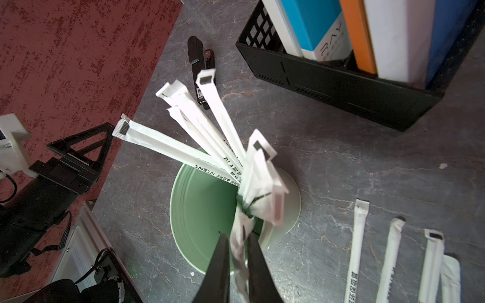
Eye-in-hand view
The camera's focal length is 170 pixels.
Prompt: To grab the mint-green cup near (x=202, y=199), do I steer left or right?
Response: left

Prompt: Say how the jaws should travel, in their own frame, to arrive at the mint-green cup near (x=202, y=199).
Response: Left: 0.045 metres, down: 0.055 metres and forward: 0.095 metres

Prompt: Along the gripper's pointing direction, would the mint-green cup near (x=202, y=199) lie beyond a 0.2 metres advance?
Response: No

